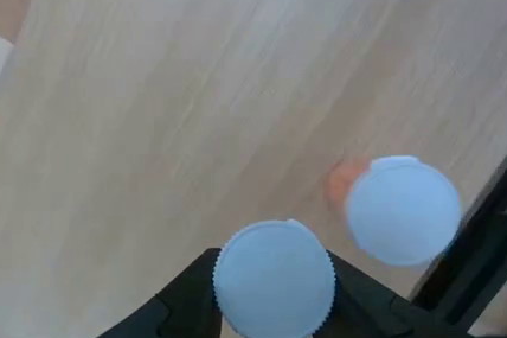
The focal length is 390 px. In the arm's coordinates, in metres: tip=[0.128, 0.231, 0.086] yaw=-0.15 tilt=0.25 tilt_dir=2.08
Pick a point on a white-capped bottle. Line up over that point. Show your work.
White-capped bottle: at (274, 279)
Where the gripper would land: (262, 265)
Gap right in the image ≈ 0.004 m
Gap up in the image ≈ 0.006 m (measured parallel to the ground, though from here the point appears below the landing spot)
Image right, in the arm's axes = (cos(yaw), sin(yaw)) = (cos(-0.15), sin(-0.15)) = (0.989, -0.149)
Image up, in the arm's axes = (-sin(yaw), cos(yaw)) = (0.149, 0.989)
Move = gap right × image right + gap up × image up = 0.004 × (0.989, -0.149) + 0.006 × (0.149, 0.989) = (0.005, 0.005) m
Target = tip + move = (0.128, 0.231) + (0.005, 0.005) = (0.133, 0.236) m
Distance to move = √(0.005² + 0.005²) = 0.007 m
Lined up before moving (within 0.02 m)? 0.007 < 0.02, so yes
